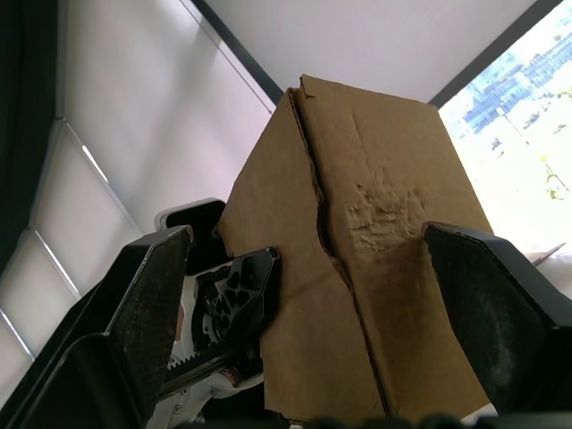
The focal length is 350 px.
Q1. Depth-wise, which is further back, the spot at 340,243 or the spot at 171,223? Return JSON.
A1. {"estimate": "spot at 171,223"}

Q2. In this picture, how far from the camera is the spot at 332,349 (cm)? Return JSON.
A2. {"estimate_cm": 10.0}

Q3. Give the depth of the spot at 439,200 relative to the camera. (in cm) Return JSON.
A3. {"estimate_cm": 11.8}

Q4. distance camera the spot at 451,314
(in cm) Return JSON.
A4. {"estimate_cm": 8.5}

Q5. Can you tell me which is farther away, the spot at 269,176 or the spot at 534,277? Return JSON.
A5. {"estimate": "spot at 269,176"}

Q6. Give the 3D distance separating the spot at 451,314 and the spot at 332,349. (in cm) Return JSON.
A6. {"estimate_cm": 3.4}

Q7. Say how far the spot at 269,176 is from the spot at 171,223. (in cm) Return JSON.
A7. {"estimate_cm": 9.1}

Q8. Straight-line distance, the spot at 439,200 to the spot at 340,243 (cm)? Return JSON.
A8. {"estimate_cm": 4.4}

